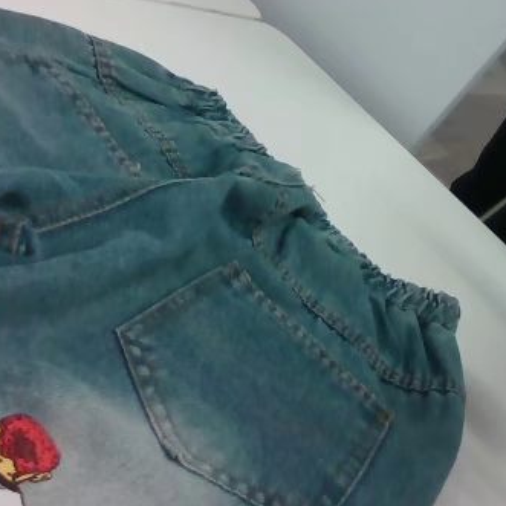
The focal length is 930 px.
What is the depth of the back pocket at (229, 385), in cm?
39.3
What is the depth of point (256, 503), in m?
0.353
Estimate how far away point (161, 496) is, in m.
0.326
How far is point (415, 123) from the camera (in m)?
0.940
